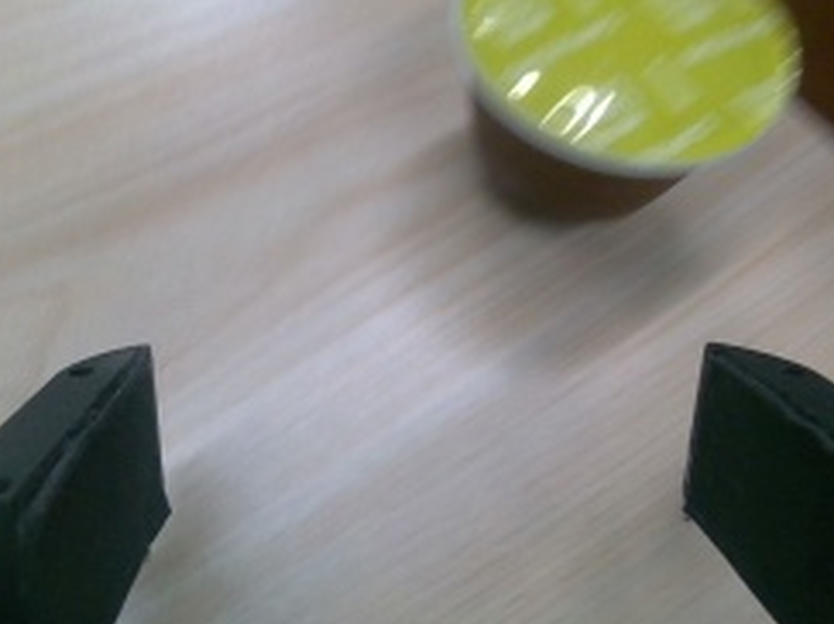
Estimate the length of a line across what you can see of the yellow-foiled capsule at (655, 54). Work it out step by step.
True span ~ 5.3 cm
Endpoints: (468, 54), (797, 54)
Span in the image = 797 - 468 = 329 px
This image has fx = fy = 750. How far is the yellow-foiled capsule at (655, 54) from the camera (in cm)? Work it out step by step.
Depth = focal length * true span / span in the image = 750 * 5.3 / 329 = 12.1 cm
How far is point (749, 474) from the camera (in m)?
0.081
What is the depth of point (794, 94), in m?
0.163
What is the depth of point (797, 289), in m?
0.145
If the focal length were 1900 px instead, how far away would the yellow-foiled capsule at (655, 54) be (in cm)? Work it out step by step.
Depth = focal length * true span / span in the image = 1900 * 5.3 / 329 = 30.6 cm
